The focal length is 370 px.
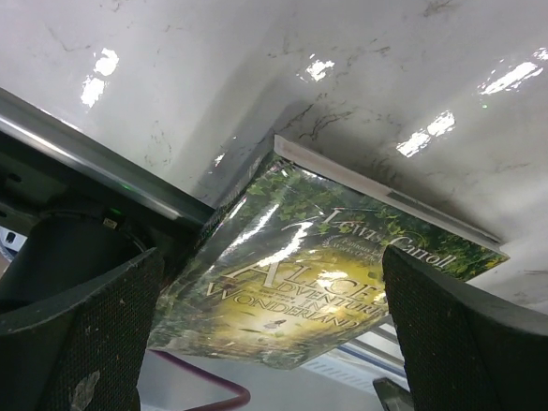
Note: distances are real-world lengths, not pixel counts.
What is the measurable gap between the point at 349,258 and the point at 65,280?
137 mm

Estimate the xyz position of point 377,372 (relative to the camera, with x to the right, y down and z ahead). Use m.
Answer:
(0.105, 0.168, 0.365)

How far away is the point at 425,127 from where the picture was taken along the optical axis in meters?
0.15

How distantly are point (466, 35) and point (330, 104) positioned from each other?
0.173 ft

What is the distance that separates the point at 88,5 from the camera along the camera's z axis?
0.13 metres

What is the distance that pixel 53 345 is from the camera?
78 millimetres

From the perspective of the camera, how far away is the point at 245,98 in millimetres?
152

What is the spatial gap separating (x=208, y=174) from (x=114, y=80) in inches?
2.37

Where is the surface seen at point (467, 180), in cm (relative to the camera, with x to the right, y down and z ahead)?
(9.2, -1.2, 17.4)

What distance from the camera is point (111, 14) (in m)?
0.13

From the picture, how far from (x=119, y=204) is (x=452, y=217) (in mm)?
180

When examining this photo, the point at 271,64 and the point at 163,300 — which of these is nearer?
the point at 271,64

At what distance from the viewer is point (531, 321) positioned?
76 millimetres

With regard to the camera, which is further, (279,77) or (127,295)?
(279,77)

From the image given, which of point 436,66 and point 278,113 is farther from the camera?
point 278,113

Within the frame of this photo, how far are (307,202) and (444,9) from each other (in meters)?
0.08

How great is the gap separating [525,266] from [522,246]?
0.02 meters

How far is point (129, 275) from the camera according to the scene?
11.8 cm

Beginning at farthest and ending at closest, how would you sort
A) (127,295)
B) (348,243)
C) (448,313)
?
(348,243)
(127,295)
(448,313)

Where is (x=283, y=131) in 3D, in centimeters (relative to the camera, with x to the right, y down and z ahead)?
(0.4, -3.3, 16.3)

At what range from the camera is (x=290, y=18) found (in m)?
0.13

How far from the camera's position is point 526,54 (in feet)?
0.42

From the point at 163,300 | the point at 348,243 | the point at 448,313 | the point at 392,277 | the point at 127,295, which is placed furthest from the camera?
the point at 163,300
